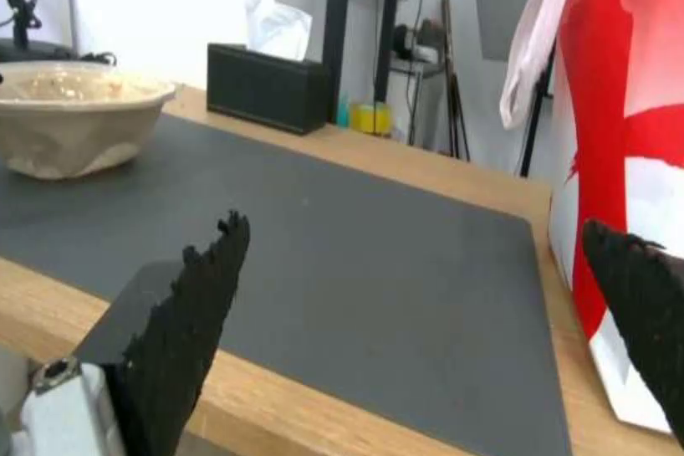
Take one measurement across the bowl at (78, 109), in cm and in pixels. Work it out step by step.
Real size ≈ 13.4 cm
Edges: (78, 62), (78, 176)
Apparent size = 176 - 62 = 114 px
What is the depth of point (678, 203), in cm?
23.9
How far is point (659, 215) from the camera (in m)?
0.25
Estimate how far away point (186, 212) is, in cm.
42.8
